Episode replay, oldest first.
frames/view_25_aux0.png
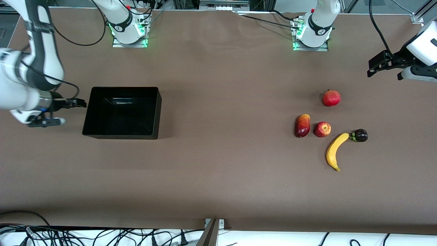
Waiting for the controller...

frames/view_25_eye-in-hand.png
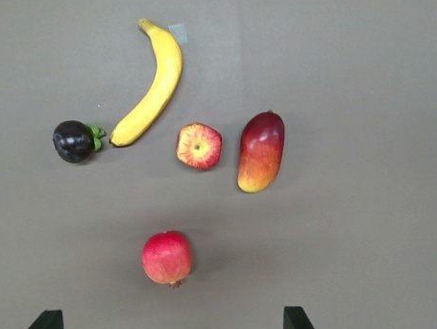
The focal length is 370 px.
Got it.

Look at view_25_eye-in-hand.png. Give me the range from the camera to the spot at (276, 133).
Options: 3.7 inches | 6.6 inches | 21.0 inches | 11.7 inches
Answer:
21.0 inches
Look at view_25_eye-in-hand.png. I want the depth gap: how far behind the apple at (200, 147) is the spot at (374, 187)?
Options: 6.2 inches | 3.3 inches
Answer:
3.3 inches
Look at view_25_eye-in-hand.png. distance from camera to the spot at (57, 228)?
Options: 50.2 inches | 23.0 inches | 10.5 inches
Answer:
23.0 inches
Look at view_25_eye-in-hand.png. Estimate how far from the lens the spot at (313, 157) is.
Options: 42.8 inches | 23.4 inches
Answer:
23.4 inches
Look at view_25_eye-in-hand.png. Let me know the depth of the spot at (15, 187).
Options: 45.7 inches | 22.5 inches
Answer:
22.5 inches
